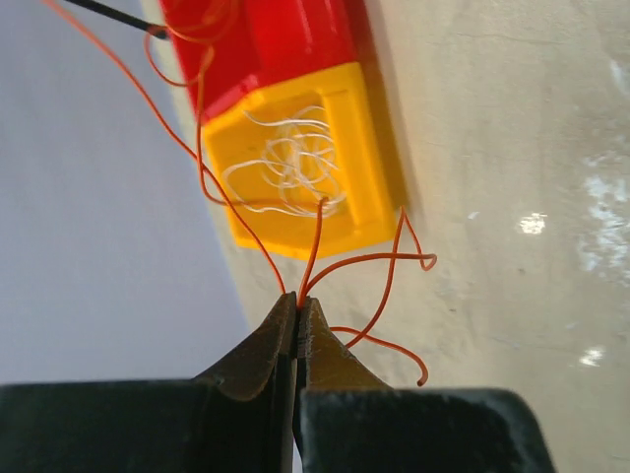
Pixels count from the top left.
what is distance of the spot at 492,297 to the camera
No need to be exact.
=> ~25 cm.
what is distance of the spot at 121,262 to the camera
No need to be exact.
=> ~68 cm.
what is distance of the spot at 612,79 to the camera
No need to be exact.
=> ~16 cm.
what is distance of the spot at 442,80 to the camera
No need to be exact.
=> ~22 cm.
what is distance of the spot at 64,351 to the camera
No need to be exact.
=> ~64 cm.
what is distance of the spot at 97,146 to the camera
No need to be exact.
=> ~65 cm.
